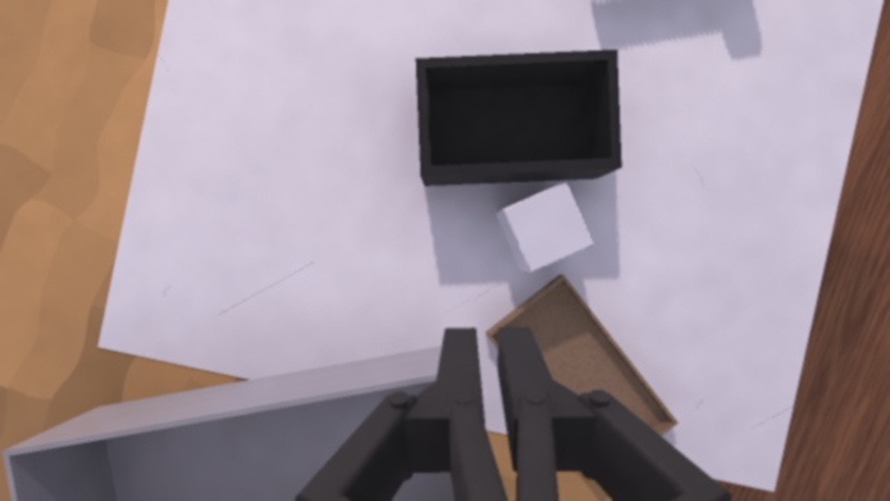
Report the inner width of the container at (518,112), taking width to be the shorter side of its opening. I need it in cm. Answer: About 5.0 centimeters
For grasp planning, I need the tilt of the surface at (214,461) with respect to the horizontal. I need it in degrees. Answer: About 0 deg
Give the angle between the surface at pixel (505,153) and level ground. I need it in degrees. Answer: About 0 deg
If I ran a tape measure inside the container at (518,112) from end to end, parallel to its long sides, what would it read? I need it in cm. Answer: About 9.3 centimeters
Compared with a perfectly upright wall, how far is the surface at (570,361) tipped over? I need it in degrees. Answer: About 90 deg
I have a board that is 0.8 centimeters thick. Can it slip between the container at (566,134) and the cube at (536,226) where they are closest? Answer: No
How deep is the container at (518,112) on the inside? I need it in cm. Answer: About 3.6 centimeters
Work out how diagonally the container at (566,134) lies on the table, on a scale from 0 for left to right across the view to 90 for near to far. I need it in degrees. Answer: About 2 deg
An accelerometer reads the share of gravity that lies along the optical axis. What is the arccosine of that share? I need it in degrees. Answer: About 1 deg
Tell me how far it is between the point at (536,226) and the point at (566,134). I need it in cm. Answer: About 6.8 centimeters
